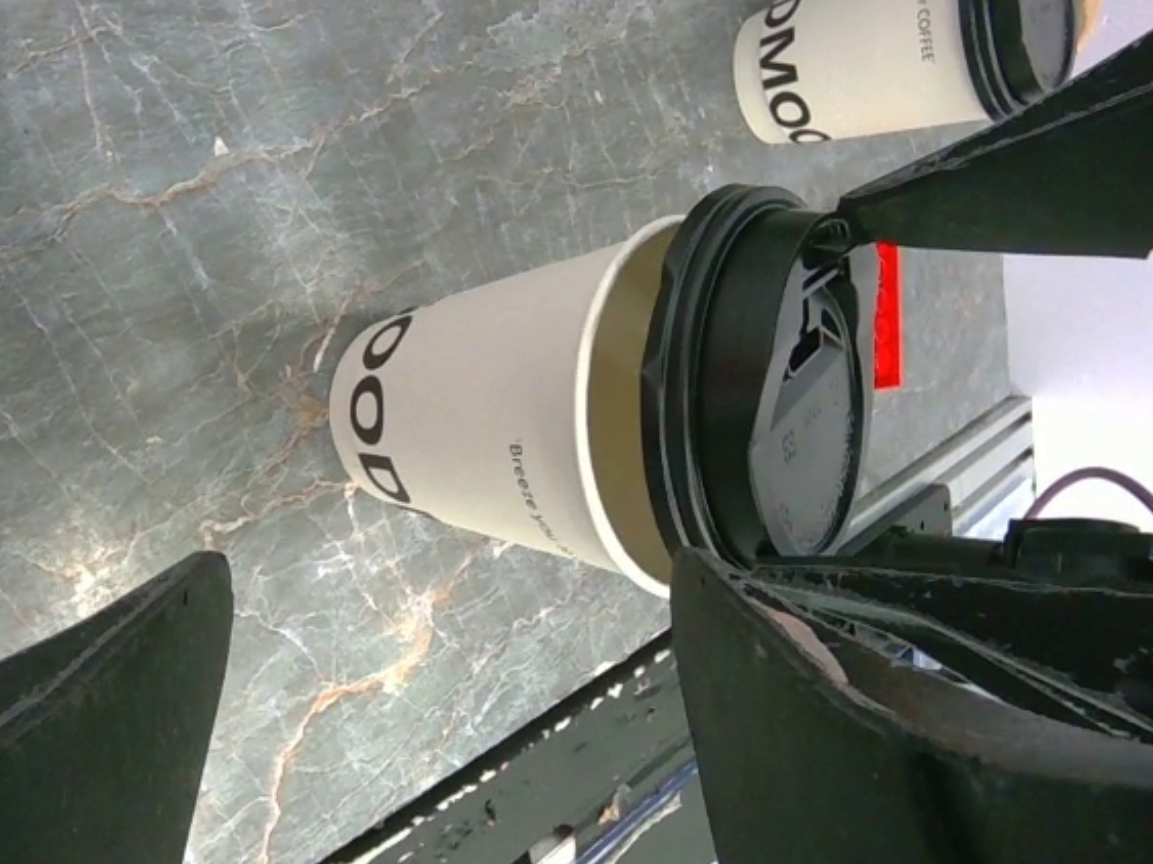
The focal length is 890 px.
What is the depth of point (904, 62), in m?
0.351
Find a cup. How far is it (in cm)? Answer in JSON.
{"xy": [906, 48], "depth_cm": 34.7}
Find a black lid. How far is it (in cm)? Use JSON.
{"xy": [760, 324], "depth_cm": 16.4}
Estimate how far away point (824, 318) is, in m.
0.186
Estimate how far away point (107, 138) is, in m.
0.222
